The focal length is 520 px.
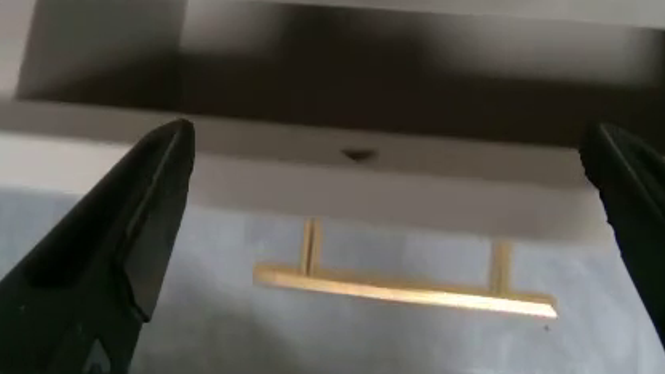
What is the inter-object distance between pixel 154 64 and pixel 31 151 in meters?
0.158

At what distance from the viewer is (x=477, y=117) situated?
13.22 inches

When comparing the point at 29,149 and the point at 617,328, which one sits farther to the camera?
the point at 617,328

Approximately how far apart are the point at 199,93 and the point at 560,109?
0.245m

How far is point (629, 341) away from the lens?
57.5 centimetres

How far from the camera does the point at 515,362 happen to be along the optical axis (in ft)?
1.982

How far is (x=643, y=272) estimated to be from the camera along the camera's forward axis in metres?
0.099

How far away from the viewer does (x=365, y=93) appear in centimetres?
35.1

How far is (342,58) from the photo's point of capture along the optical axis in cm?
35.4

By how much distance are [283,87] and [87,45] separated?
0.419 feet

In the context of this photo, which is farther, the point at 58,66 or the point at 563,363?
the point at 563,363

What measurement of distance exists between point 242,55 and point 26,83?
15.1 centimetres

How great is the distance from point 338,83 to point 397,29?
0.179ft

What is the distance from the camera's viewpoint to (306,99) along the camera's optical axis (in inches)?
14.10

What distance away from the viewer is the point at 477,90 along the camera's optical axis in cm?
33.6

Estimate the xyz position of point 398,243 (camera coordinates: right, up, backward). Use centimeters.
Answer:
(8.0, -6.7, -63.4)

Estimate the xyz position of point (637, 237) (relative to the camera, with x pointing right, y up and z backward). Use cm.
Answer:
(6.0, -1.0, -10.1)

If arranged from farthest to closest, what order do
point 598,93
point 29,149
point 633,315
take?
point 633,315 → point 598,93 → point 29,149

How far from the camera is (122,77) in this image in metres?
0.312

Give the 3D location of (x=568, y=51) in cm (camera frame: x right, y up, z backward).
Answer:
(15.3, 8.7, -32.7)

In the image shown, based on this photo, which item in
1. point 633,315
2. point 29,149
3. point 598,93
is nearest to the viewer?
point 29,149

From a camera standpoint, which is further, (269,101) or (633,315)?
(633,315)

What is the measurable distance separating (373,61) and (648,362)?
0.481m
